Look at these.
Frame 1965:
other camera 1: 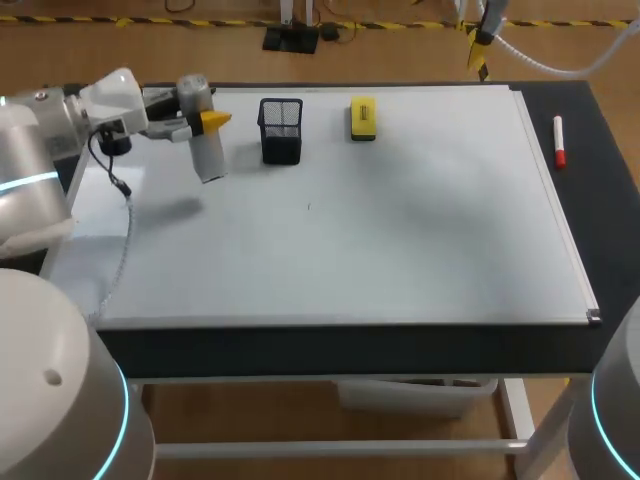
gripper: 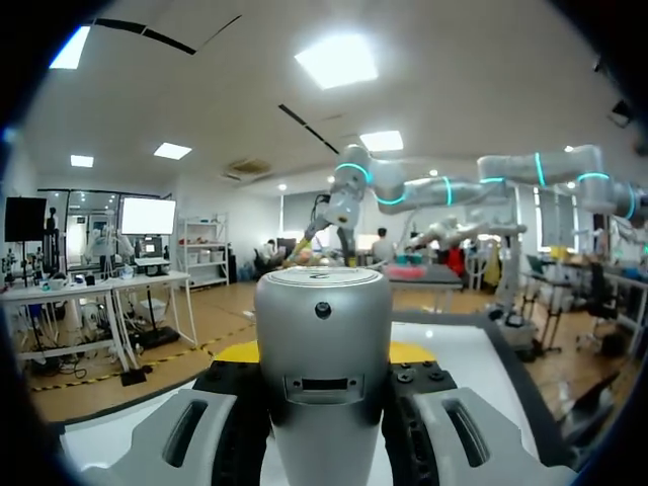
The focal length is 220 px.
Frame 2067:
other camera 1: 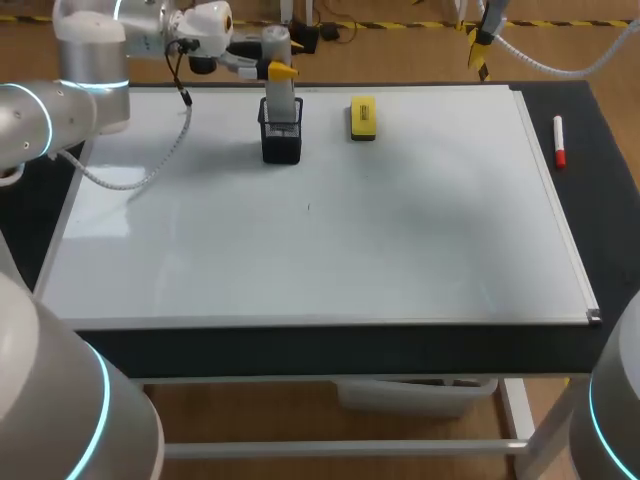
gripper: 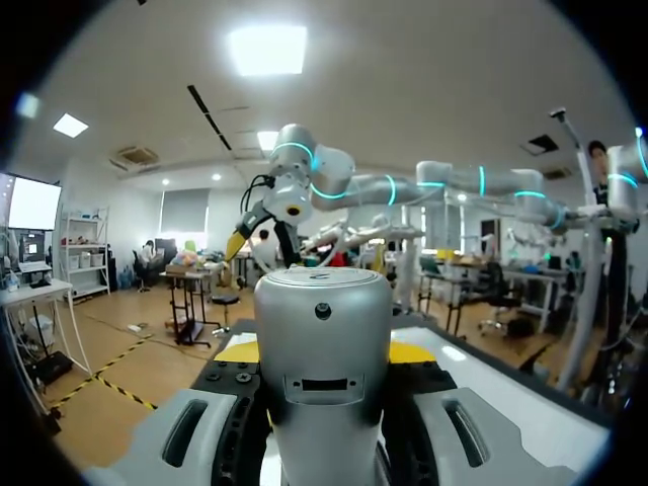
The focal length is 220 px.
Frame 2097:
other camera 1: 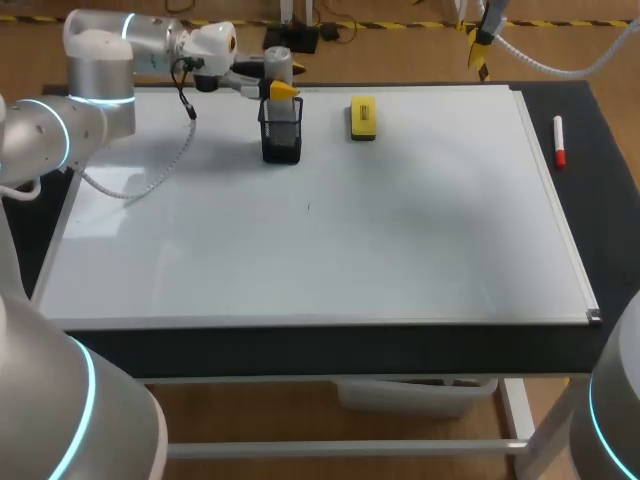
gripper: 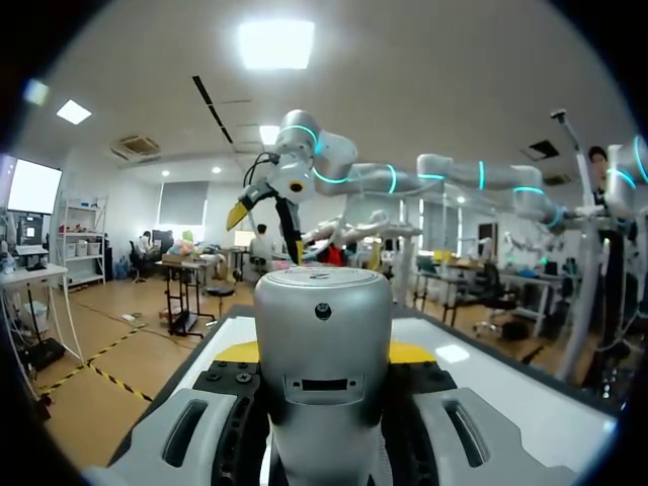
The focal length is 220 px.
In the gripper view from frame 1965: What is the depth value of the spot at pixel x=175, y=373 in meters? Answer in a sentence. The picture puts the spot at pixel x=175, y=373 at a depth of 1.191 meters.
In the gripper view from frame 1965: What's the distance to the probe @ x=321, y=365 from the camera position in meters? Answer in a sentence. The probe @ x=321, y=365 is at a depth of 0.064 meters.
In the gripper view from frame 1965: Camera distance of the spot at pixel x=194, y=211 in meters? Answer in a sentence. The distance between the lens and the spot at pixel x=194, y=211 is 4.233 meters.
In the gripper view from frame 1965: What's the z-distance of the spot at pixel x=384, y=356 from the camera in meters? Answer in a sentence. From where the picture was taken, the spot at pixel x=384, y=356 is about 0.073 meters away.
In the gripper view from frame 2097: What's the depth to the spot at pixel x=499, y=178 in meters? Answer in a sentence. The distance between the lens and the spot at pixel x=499, y=178 is 0.532 meters.
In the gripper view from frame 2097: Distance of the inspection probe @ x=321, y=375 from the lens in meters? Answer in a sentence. From the lens, the inspection probe @ x=321, y=375 is about 0.064 meters away.
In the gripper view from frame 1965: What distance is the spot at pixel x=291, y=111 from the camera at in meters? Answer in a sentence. The spot at pixel x=291, y=111 appears at a camera distance of 2.198 meters.
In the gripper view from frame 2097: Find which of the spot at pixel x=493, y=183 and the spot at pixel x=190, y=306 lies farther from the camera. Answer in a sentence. Between the spot at pixel x=493, y=183 and the spot at pixel x=190, y=306, the greater distance from the camera belongs to the spot at pixel x=190, y=306.
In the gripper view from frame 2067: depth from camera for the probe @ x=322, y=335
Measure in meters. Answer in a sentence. The depth at the probe @ x=322, y=335 is 0.064 meters.
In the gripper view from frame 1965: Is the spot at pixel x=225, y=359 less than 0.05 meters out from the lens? no
